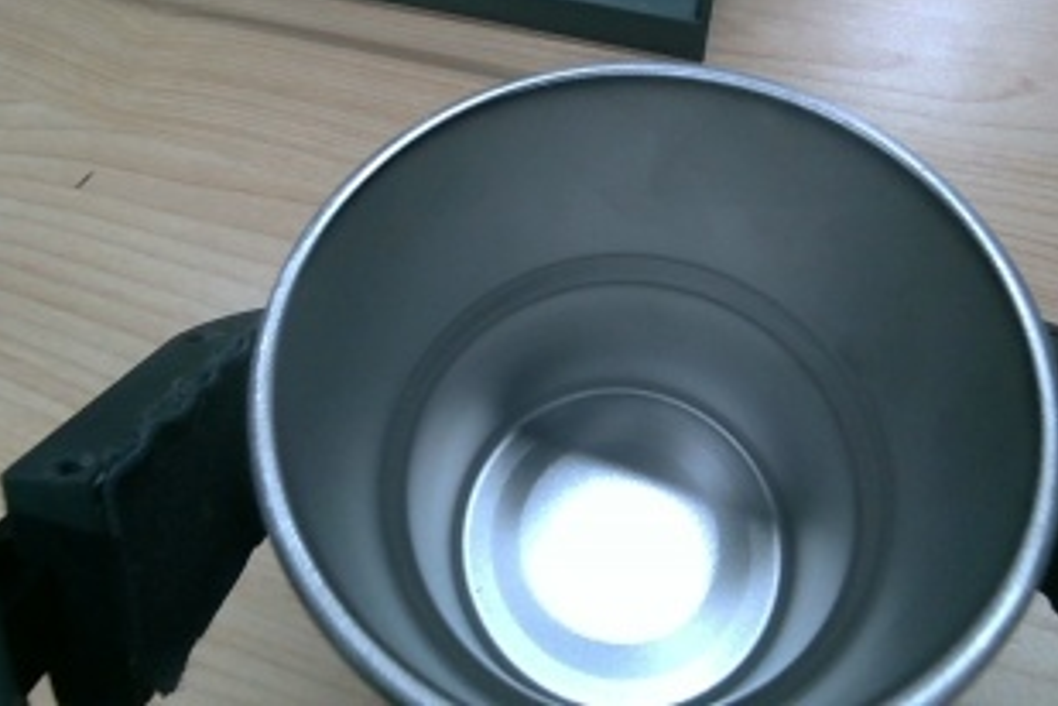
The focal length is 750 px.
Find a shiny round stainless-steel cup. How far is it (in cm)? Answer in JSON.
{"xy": [655, 412], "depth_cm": 12.3}
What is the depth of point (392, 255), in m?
0.084
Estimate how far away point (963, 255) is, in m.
0.070
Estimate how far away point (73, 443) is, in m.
0.062
